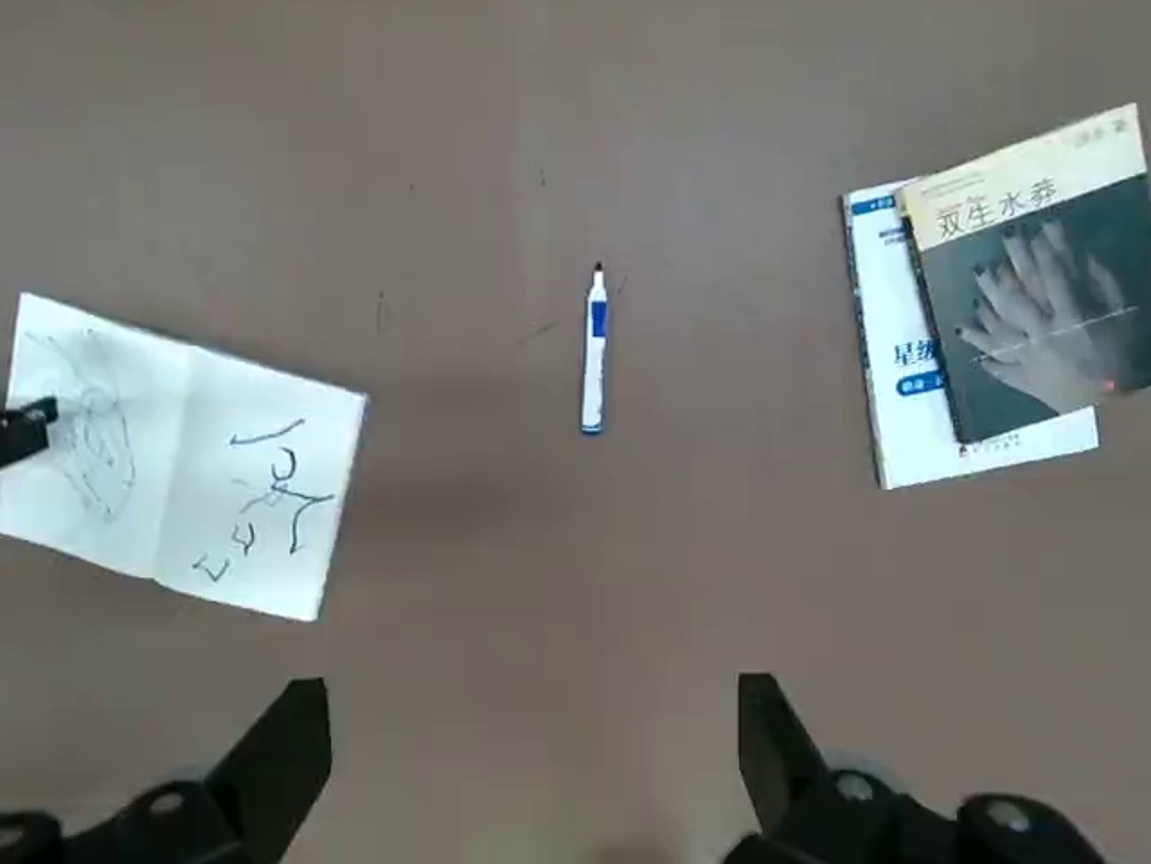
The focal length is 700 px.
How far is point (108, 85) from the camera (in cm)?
53.1
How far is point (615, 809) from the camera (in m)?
0.65
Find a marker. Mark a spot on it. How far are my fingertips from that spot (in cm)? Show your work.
Where the fingertips would meet: pixel (539, 679), depth ≈ 15.6 cm
Marker: pixel (592, 351), depth ≈ 55.4 cm
Forward = object depth − fingertip depth = 55.4 − 15.6 = 39.8 cm
Right of the fingertips ≈ 2.0 cm
Down from the fingertips ≈ -12.1 cm
Straight-line distance = √(forward² + right² + down²) = √(39.8² + 2.0² + (-12.1)²) = 41.6 cm
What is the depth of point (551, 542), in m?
0.60
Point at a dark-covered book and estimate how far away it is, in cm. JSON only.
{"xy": [1035, 297], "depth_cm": 52.3}
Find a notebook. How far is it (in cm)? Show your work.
Location: (182, 459)
Edge pixels: (48, 425), (341, 514)
Apparent size = √((341 − 48)² + (514 − 425)²) = 306 px
Actual size ≈ 25.4 cm
Distance from the camera = focal length × actual size ÷ apparent size = 700 × 25.4 ÷ 306 = 58.1 cm
